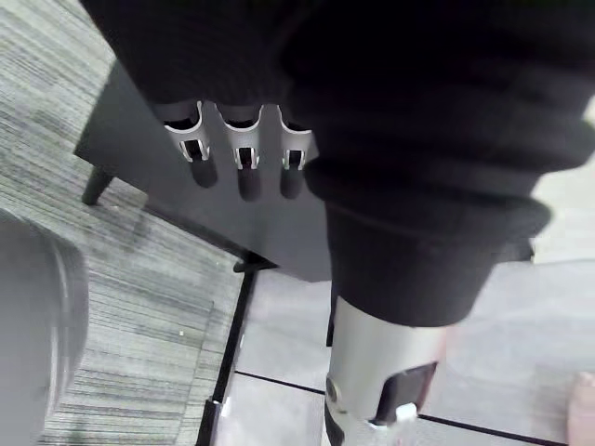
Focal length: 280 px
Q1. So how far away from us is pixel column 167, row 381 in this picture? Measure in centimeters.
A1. The distance between the lens and pixel column 167, row 381 is 68.3 cm.

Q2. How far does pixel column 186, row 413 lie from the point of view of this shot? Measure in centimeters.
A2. Looking through the camera, pixel column 186, row 413 is about 69.6 cm away.

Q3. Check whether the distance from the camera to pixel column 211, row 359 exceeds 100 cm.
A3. no

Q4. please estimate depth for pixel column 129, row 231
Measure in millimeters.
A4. From where the picture was taken, pixel column 129, row 231 is about 650 mm away.

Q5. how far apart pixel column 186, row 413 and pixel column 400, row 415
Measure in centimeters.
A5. The 3D distance between pixel column 186, row 413 and pixel column 400, row 415 comes to 80.9 cm.

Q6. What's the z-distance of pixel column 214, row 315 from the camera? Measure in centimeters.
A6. Pixel column 214, row 315 has a depth from the camera of 77.8 cm.

